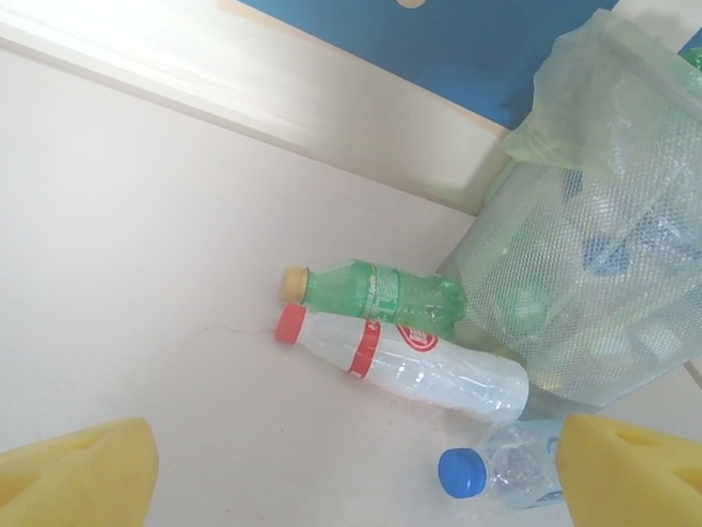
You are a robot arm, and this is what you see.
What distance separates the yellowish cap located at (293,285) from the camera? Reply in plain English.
Seen from the camera, the yellowish cap located at (293,285) lies at a depth of 39.4 cm.

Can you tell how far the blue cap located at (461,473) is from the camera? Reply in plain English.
The z-distance from the camera to the blue cap located at (461,473) is 33.0 cm.

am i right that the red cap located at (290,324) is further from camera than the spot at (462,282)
no

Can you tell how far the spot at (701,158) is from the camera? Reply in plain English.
From the lens, the spot at (701,158) is about 28.7 cm away.

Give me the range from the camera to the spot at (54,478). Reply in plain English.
The depth at the spot at (54,478) is 6.8 cm.

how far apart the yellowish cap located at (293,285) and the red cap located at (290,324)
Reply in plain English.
As the crow flies, the yellowish cap located at (293,285) to the red cap located at (290,324) is 4.1 cm.

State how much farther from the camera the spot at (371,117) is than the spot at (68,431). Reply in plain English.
The difference in camera distance, the spot at (371,117) minus the spot at (68,431), is 35.3 cm.

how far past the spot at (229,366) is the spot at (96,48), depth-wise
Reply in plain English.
With the spot at (229,366) set to zero depth, the spot at (96,48) sits at 17.1 cm.

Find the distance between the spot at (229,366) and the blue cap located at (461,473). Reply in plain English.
Going straight from the spot at (229,366) to the blue cap located at (461,473) covers 17.6 cm.

